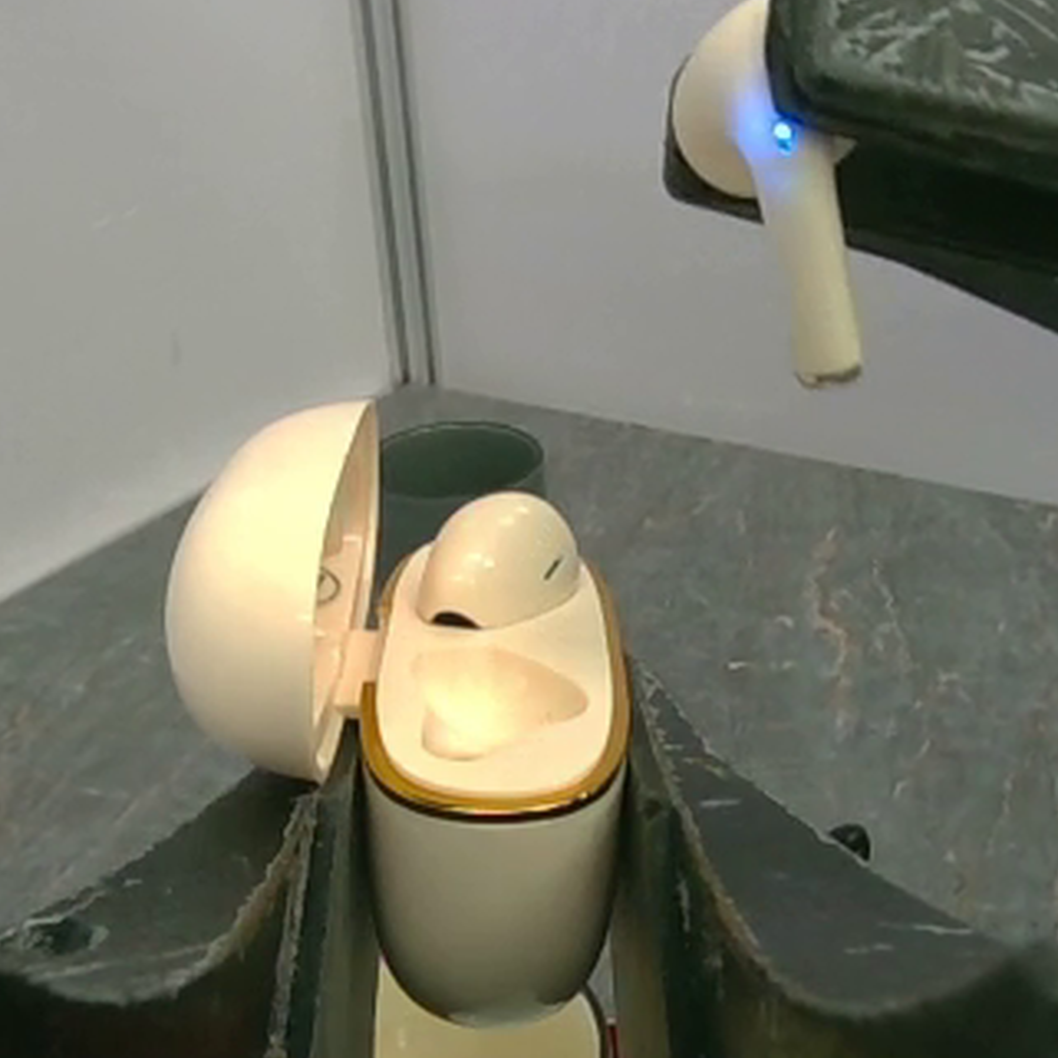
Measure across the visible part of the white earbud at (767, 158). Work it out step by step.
Physical size ≈ 2.7 cm
Edge pixels: (706, 41), (858, 333)
Size in pixels = √((858 - 706)² + (333 - 41)²) = 329 px
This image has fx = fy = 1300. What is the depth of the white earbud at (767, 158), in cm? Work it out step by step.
Distance = focal length × physical size / size in pixels = 1300 × 2.7 / 329 = 10.7 cm
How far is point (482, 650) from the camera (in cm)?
11.6
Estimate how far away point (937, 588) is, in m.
0.658
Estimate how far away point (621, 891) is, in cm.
11.7
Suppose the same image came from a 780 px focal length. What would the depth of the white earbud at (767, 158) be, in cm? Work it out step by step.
Distance = focal length × physical size / size in pixels = 780 × 2.7 / 329 = 6.4 cm
